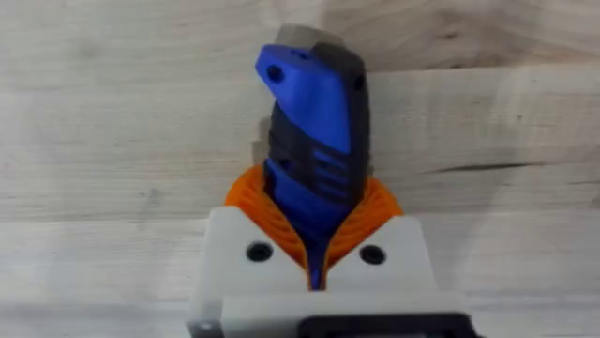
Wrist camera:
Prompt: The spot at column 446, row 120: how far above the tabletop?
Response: 0.0 inches

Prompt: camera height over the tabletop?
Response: 6.7 inches

